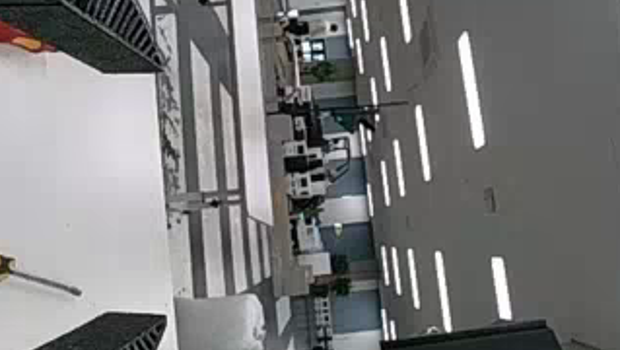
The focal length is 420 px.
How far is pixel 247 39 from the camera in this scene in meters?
1.789

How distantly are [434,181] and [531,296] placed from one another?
3.113 metres

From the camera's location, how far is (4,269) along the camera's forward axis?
1.025ft

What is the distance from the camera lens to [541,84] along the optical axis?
124.97 inches

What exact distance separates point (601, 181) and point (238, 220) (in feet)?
10.957

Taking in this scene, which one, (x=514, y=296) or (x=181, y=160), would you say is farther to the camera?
(x=514, y=296)

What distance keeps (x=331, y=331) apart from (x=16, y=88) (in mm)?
11865

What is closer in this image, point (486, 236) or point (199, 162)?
point (199, 162)

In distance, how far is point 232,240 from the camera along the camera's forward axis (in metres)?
4.243

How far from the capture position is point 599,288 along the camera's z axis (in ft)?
8.623

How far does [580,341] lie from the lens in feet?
9.471

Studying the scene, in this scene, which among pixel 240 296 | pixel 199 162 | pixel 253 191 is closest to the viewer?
pixel 253 191

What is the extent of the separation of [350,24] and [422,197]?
5106 mm

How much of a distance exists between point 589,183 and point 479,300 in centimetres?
271.0

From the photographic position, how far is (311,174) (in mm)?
10116

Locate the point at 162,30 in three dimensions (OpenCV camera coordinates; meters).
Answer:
(-1.003, -0.984, 2.923)

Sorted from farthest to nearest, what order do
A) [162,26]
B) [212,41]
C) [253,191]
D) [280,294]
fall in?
1. [280,294]
2. [212,41]
3. [162,26]
4. [253,191]

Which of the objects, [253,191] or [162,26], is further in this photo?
[162,26]

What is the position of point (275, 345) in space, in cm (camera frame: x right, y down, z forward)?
(-52.5, 257.4, 628.8)

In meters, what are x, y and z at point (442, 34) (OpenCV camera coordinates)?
(1.702, -1.810, 5.444)

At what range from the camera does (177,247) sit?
277.2 cm

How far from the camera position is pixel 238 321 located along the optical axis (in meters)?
2.394

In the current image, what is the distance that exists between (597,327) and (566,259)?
501 millimetres
